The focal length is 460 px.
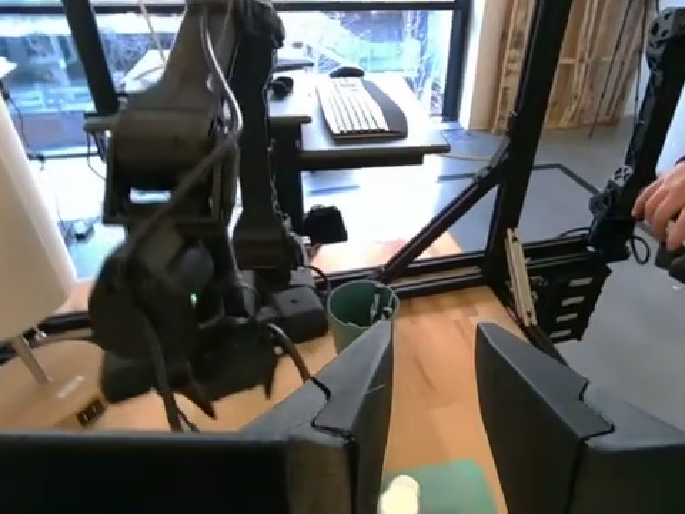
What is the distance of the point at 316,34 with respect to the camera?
3.221 metres

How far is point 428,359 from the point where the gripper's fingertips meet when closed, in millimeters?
557

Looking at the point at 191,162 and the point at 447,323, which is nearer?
the point at 191,162

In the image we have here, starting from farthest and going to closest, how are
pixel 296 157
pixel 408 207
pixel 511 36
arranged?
pixel 511 36 → pixel 408 207 → pixel 296 157

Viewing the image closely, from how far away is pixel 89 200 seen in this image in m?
2.598

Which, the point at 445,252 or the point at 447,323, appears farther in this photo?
the point at 445,252

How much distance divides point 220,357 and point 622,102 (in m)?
4.277

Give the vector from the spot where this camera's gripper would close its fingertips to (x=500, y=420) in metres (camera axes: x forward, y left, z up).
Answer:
(-0.023, -0.009, -0.011)

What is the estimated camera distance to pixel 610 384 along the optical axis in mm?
1606

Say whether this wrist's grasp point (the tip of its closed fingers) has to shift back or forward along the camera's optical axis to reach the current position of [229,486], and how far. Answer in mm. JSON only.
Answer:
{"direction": "back", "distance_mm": 71}

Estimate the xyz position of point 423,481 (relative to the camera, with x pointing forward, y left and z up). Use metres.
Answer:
(0.440, -0.079, -0.219)

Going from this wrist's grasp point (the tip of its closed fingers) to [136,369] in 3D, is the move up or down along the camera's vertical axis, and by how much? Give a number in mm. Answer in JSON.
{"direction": "down", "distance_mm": 67}

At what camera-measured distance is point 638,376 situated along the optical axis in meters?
1.633

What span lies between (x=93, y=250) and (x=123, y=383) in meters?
2.091

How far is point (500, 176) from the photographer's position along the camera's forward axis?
2.108 ft

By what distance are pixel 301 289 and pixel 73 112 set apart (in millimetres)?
3022

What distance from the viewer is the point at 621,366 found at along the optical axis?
1673 millimetres

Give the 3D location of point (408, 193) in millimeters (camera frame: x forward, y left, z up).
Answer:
(2802, -411, 387)

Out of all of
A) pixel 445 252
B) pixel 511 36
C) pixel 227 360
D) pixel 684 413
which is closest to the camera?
pixel 227 360

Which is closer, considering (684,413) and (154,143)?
(154,143)

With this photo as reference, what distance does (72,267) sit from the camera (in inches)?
20.63

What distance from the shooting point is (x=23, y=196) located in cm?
43.6

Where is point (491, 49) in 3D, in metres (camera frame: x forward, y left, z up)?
(3.224, -1.073, 1.492)

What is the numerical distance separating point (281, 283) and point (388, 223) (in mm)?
1882

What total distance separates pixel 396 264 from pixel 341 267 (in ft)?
0.417

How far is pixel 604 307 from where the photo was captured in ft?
6.383

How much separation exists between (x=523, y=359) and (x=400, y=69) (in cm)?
370.9
